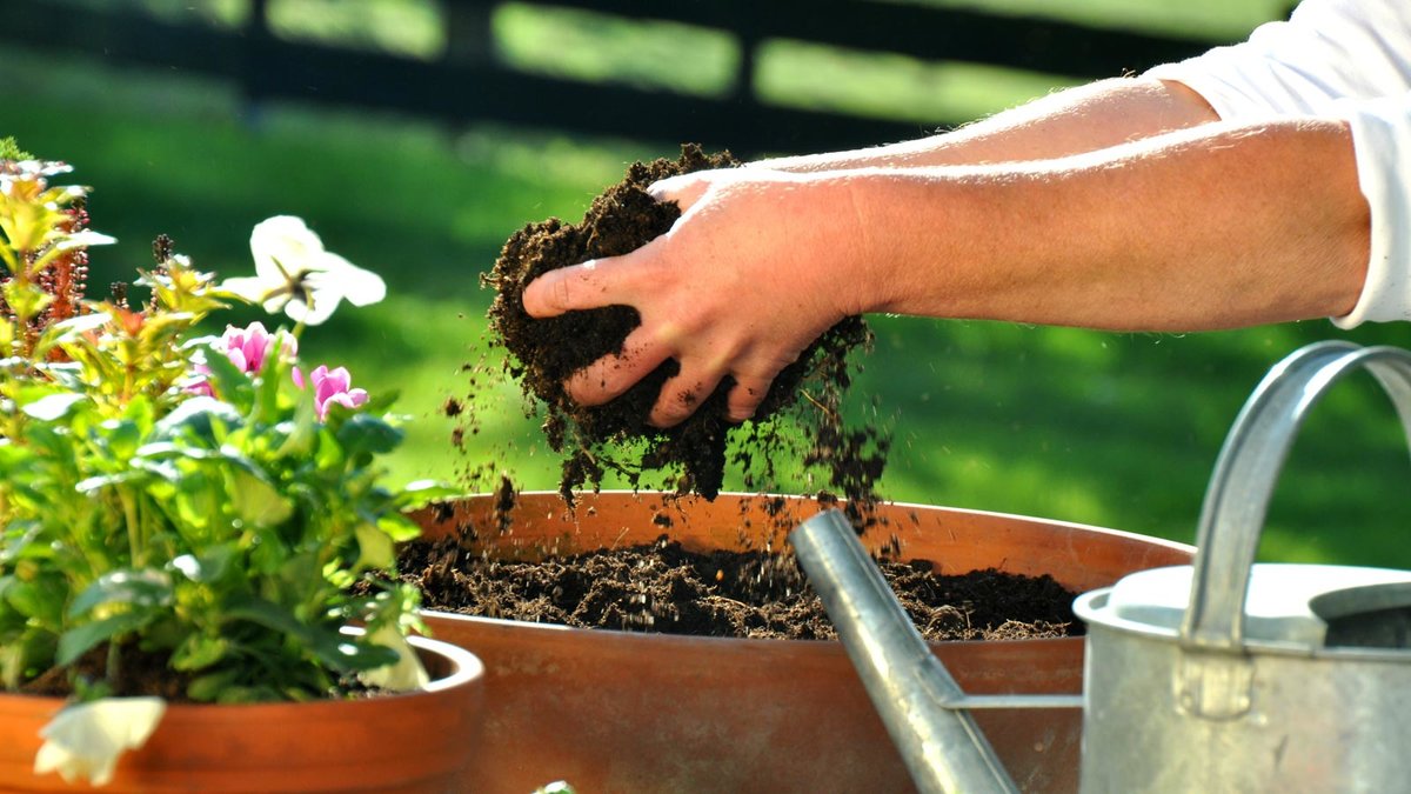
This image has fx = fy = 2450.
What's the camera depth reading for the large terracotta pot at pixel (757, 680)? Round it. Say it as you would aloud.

One hundred twenty-eight centimetres.

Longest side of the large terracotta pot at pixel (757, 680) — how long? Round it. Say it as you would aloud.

Forty centimetres.

